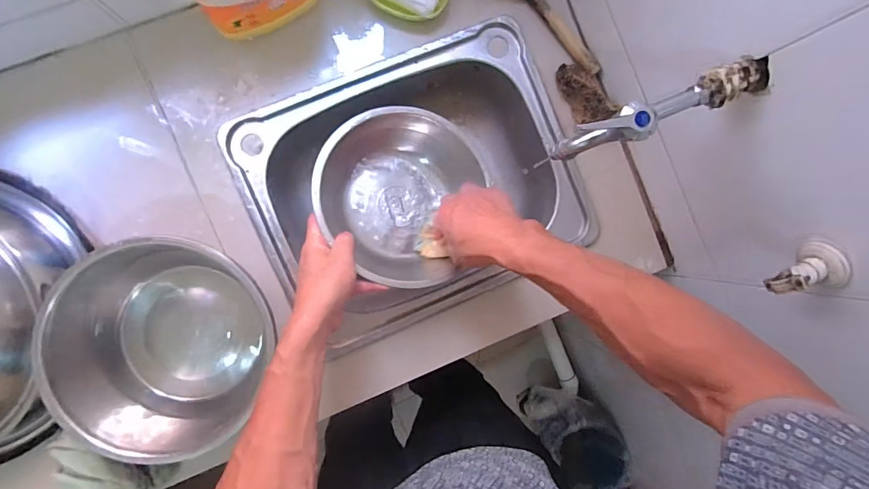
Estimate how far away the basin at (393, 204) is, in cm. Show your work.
Edges: (405, 106), (405, 289)
Actual size ≈ 24.6 cm
Size in pixels = 289 - 106 = 183 px
Focal length ≈ 440 px
Depth = focal length × actual size / size in pixels = 440 × 24.6 / 183 = 59.1 cm
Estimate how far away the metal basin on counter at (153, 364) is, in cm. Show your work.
Edges: (31, 346), (275, 346)
Actual size ≈ 30.5 cm
Size in pixels = 275 - 31 = 244 px
Depth = focal length × actual size / size in pixels = 440 × 30.5 / 244 = 55.0 cm
